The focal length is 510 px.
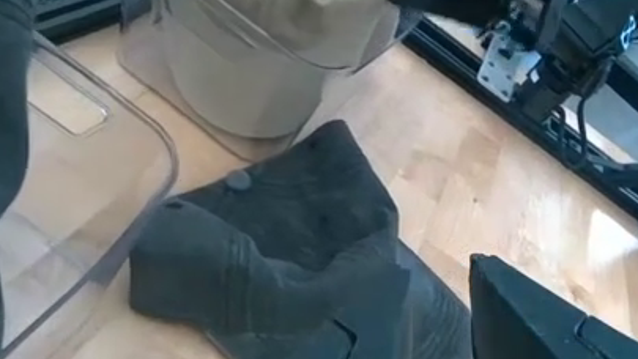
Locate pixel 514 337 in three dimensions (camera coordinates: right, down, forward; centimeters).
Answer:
(3.0, 2.4, 7.4)

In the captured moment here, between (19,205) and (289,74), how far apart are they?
0.17m

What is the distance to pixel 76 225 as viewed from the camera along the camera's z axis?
299 millimetres

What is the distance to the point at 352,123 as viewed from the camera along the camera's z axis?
0.48 m

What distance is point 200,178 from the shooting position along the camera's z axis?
14.08 inches

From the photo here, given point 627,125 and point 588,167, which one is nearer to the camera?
point 588,167

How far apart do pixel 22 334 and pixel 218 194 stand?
130mm

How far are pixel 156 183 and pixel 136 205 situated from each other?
22 millimetres

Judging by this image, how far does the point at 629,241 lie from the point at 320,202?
43.4 cm

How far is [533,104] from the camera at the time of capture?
2.016 feet

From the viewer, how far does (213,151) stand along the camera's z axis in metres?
0.38

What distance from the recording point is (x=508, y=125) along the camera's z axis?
619 mm

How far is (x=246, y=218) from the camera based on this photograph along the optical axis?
0.34m

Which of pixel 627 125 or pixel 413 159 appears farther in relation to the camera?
pixel 627 125

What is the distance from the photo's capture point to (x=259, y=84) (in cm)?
34.5

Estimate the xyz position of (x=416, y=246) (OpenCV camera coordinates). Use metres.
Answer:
(0.080, 0.054, 0.407)

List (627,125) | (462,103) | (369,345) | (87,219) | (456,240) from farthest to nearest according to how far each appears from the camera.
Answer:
1. (627,125)
2. (462,103)
3. (456,240)
4. (87,219)
5. (369,345)

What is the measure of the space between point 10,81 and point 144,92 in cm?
21.2

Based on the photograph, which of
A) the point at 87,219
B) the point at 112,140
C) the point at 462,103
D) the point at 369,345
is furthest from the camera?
the point at 462,103

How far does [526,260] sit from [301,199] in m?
0.24

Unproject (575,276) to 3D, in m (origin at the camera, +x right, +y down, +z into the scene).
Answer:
(0.255, 0.097, 0.477)

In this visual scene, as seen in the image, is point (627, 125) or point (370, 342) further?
point (627, 125)

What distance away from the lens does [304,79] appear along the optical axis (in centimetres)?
34.5
